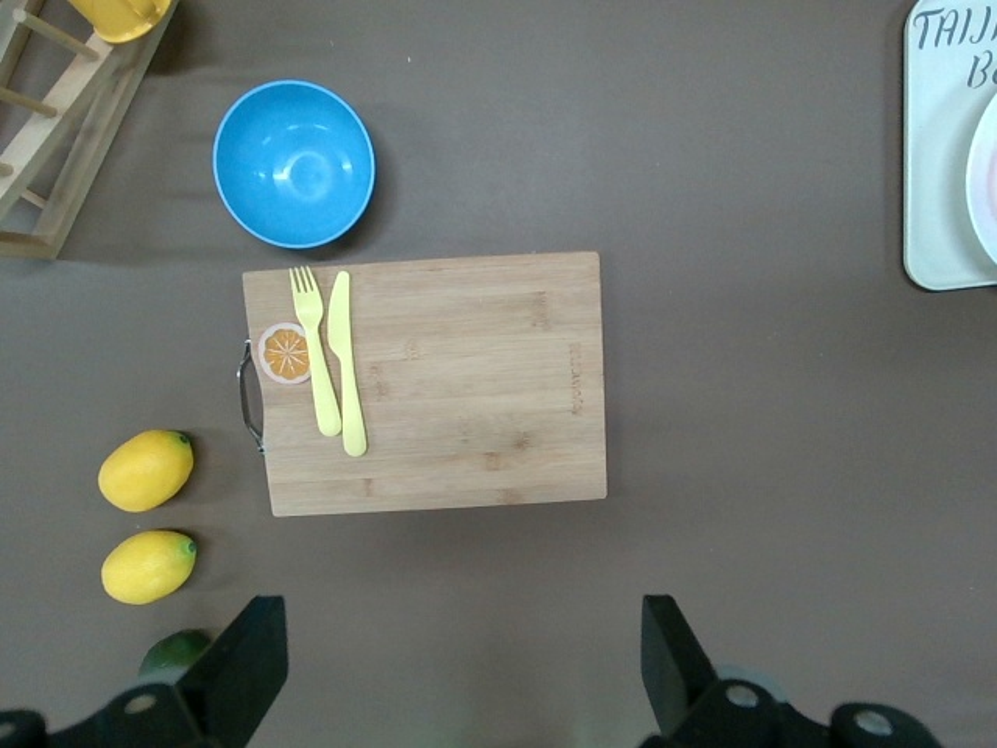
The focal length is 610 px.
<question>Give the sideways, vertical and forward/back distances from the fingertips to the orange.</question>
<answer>Left by 19.5 cm, up by 5.6 cm, forward by 40.1 cm</answer>
